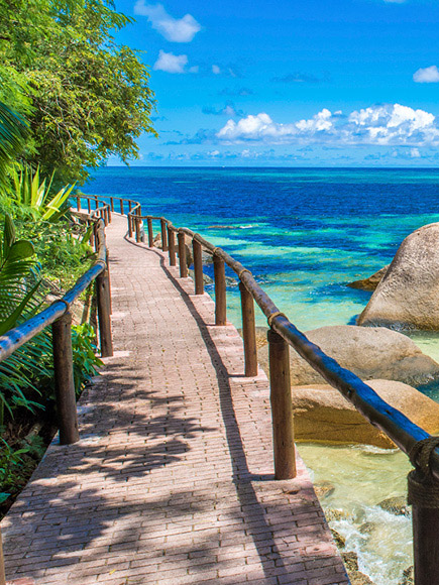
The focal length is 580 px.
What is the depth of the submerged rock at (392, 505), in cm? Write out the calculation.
Edges: (379, 507), (409, 507)
True span ≈ 27.1 cm
Span in pixels = 409 - 379 = 30 px
Depth = focal length · true span / span in pixels = 580 · 27.1 / 30 = 523.9 cm
